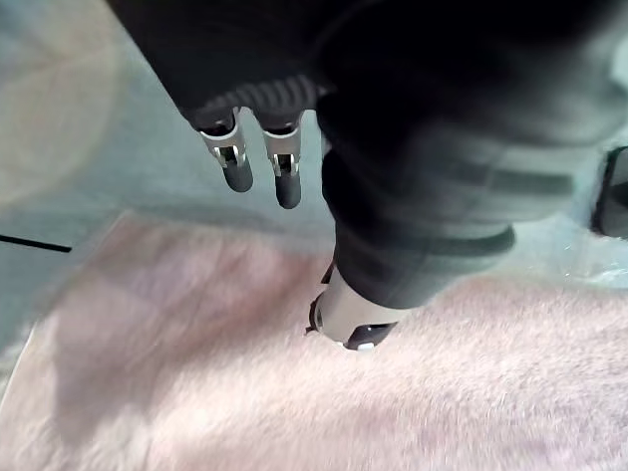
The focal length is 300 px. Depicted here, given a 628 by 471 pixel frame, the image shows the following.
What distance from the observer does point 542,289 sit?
20.9 centimetres

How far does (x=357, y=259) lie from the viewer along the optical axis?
0.272 ft

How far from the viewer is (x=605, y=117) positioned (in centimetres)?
4.7

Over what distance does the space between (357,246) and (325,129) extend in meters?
0.030

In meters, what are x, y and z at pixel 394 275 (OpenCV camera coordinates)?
(0.022, 0.011, 0.080)

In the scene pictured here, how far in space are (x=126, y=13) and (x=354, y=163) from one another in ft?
0.186

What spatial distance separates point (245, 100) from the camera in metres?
0.085

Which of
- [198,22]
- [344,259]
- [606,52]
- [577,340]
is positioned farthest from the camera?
[577,340]

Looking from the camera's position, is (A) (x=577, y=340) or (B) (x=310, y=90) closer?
(B) (x=310, y=90)

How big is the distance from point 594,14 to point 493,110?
0.050ft

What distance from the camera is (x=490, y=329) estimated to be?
0.210 meters

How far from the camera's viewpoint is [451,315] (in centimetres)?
21.3

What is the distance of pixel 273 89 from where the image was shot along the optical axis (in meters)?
0.077

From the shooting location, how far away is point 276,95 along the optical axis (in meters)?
0.079

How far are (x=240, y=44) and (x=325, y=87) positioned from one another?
20 mm

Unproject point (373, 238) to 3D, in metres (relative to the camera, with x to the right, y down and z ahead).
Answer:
(0.015, 0.001, 0.075)

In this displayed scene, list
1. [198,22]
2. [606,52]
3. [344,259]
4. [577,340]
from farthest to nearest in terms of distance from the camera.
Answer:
[577,340] > [344,259] > [198,22] > [606,52]

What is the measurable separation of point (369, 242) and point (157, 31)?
0.068m

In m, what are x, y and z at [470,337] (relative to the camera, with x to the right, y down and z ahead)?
(0.111, 0.073, 0.209)

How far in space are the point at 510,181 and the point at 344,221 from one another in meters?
0.037

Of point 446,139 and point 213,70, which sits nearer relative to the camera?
point 446,139

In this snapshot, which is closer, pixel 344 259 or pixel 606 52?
pixel 606 52

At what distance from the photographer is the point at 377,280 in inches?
3.28
